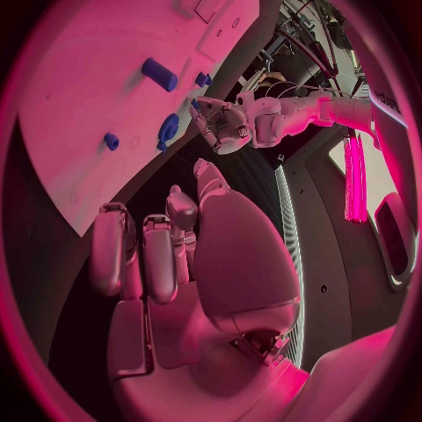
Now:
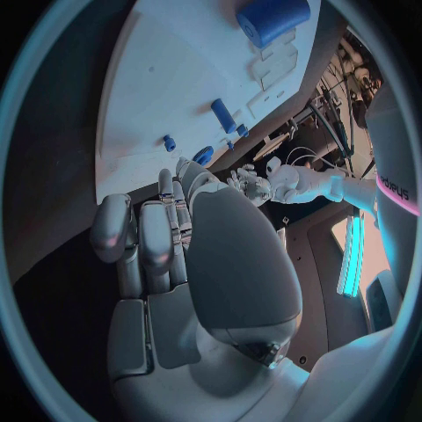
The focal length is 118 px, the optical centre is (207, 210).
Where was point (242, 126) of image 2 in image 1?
[200, 75]
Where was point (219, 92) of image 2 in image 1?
[146, 52]
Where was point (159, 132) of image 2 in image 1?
[97, 137]
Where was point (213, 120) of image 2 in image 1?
[159, 85]
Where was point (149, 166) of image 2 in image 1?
[111, 171]
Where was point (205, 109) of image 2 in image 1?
[138, 79]
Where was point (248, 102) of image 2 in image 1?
[197, 45]
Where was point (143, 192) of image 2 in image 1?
[121, 196]
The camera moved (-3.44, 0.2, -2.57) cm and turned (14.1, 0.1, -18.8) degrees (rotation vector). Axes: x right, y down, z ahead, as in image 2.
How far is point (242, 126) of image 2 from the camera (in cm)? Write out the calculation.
In image 1: (200, 75)
Lens distortion: too large to triangulate
Depth by eye ≈ 24.8 cm
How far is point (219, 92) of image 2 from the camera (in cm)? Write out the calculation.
In image 1: (146, 52)
Lens distortion: too large to triangulate
Depth by eye ≈ 12.7 cm
